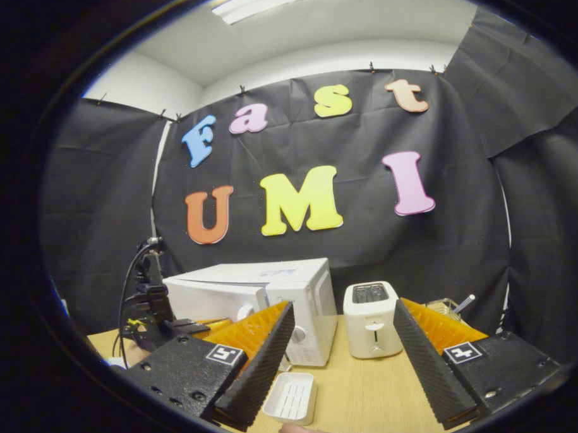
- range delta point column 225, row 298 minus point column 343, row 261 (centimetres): -37.8
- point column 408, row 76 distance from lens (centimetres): 76.6
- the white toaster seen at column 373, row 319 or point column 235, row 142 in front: white toaster seen at column 373, row 319
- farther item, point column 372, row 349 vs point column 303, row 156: point column 303, row 156
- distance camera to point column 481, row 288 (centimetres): 50.9
